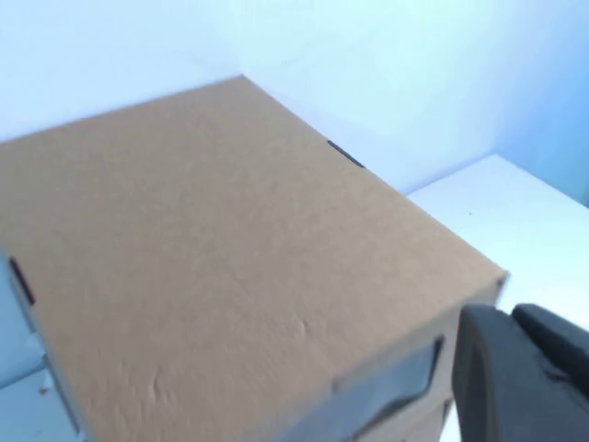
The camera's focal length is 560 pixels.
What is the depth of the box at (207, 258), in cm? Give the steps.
Real span ≈ 32.8 cm
Edges: (19, 260), (484, 257)
Span in the image = √((484 − 19)² + (260 − 257)²) = 465 px
Distance = focal length × real span / span in the image = 560 × 32.8 / 465 = 39.5 cm
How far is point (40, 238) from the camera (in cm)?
40.7
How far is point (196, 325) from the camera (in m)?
0.347
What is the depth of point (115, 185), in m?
0.455
